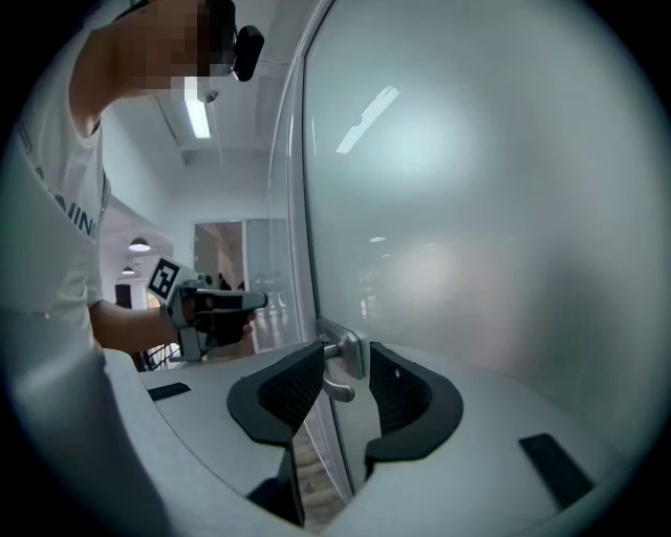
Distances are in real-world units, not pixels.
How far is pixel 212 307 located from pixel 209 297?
1.6 centimetres

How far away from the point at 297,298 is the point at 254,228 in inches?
99.66

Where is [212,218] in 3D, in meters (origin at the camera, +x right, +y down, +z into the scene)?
(-2.049, -0.756, 2.118)

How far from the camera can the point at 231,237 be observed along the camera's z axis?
2262mm

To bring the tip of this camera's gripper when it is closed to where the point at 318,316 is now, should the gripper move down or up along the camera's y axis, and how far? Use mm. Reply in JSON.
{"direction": "down", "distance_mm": 64}

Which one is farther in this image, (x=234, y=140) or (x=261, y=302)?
(x=234, y=140)

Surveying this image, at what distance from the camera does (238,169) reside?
7.566ft

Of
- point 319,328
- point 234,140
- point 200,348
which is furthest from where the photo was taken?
point 234,140

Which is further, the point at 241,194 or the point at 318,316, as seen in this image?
the point at 241,194

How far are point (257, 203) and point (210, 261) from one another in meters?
1.222

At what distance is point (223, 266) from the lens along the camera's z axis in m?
2.185

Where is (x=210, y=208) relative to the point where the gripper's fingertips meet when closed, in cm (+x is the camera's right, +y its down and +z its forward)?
(-211.0, -99.4, 200.2)

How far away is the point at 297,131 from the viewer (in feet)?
1.285

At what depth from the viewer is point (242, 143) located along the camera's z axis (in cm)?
208.7

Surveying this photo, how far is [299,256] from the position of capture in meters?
0.352

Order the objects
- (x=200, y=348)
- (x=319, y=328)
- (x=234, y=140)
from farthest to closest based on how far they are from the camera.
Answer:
(x=234, y=140) > (x=319, y=328) > (x=200, y=348)

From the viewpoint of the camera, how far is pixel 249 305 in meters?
0.216

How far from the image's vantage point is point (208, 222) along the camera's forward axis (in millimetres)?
2105

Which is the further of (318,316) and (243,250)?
(243,250)

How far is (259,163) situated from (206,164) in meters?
1.002

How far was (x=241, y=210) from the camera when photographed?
231.8cm

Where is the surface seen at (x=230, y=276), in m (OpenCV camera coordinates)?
(-1.707, 0.176, 2.208)

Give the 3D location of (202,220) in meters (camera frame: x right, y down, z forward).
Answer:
(-2.195, -0.719, 2.052)

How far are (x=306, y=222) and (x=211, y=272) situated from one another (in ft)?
8.492

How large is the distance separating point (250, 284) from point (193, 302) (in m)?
2.447

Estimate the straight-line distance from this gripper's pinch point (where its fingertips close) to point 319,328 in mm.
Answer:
240
